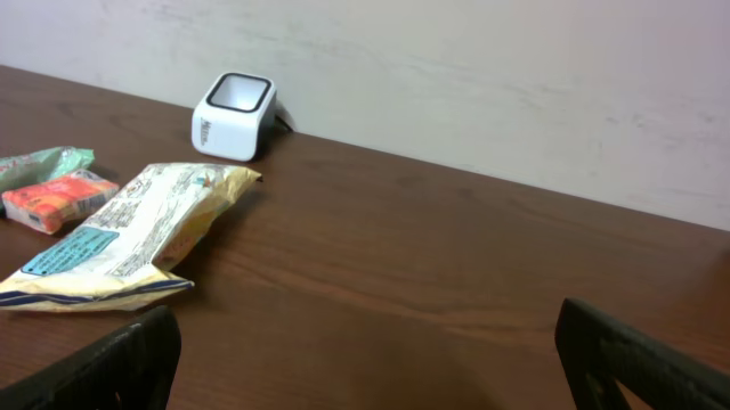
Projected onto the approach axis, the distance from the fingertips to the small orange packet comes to 0.211 m.
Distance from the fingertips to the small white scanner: 0.448 m.
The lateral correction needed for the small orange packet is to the left.
